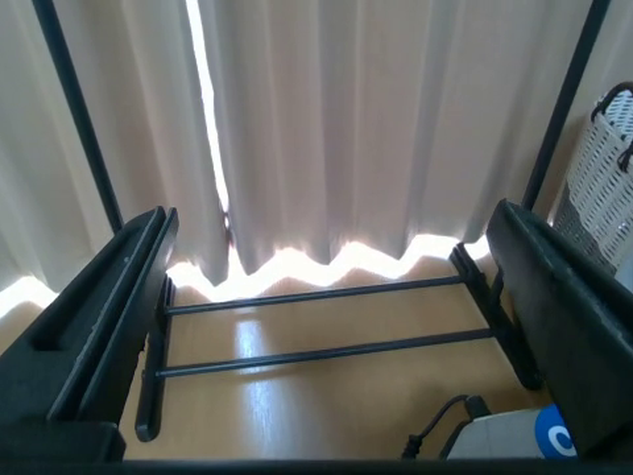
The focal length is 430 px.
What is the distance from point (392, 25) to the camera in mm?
776

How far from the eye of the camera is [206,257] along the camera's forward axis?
100.4 centimetres

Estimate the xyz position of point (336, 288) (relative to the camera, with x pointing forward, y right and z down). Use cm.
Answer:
(106.2, 4.7, 12.1)

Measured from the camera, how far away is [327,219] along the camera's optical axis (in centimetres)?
101.6

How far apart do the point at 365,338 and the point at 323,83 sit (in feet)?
1.739

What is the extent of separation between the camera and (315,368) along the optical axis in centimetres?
89.2

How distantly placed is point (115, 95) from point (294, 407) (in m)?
0.669

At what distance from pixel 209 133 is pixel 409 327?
1.936 ft

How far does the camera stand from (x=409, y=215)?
104.8 cm

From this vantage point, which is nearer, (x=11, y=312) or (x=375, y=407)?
(x=375, y=407)

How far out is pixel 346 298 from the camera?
1036 millimetres

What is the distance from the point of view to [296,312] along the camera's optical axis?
3.300 feet

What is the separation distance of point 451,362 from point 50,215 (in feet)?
2.944

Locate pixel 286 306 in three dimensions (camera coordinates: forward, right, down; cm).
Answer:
(101.7, -7.2, 16.0)

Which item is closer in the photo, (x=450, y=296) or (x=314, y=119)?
(x=314, y=119)

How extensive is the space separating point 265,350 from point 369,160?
0.468 metres

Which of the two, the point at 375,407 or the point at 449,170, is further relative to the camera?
the point at 449,170

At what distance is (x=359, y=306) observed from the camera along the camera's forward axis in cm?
101.7

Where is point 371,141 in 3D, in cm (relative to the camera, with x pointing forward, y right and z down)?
(93.0, 11.4, -20.4)

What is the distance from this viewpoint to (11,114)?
75.6 centimetres

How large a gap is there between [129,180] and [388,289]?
629 millimetres
